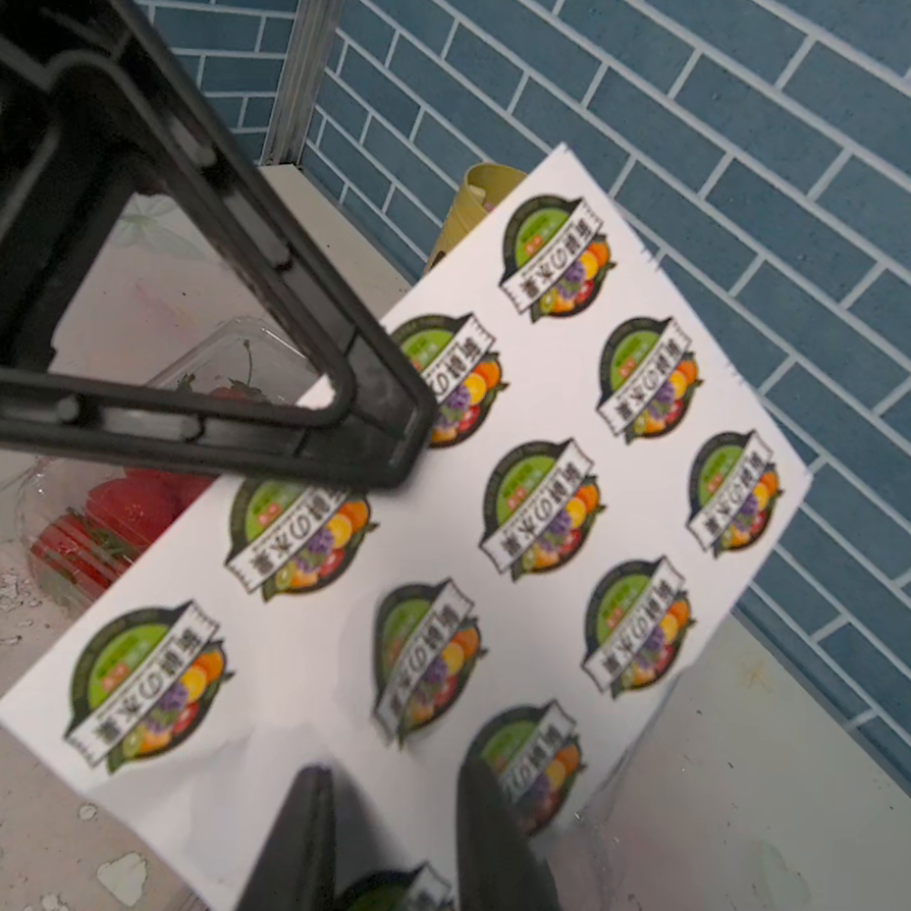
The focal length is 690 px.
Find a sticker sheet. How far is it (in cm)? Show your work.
Pixel: (485, 614)
Edges: (186, 881), (719, 348)
Apparent span = √((719 − 186)² + (881 − 348)²) = 754 px
Real span ≈ 12.1 cm
Depth = focal length × real span / apparent span = 690 × 12.1 / 754 = 11.1 cm
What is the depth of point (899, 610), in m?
0.51
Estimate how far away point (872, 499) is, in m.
0.51
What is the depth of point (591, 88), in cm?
57.0
